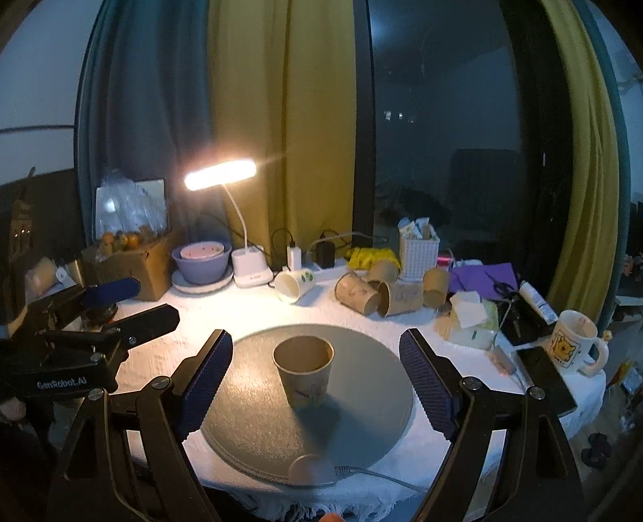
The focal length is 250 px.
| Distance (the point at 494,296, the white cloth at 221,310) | 0.628 metres |
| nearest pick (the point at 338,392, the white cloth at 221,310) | the point at 338,392 |
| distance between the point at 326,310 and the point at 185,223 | 0.501 metres |
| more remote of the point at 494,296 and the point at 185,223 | the point at 185,223 |
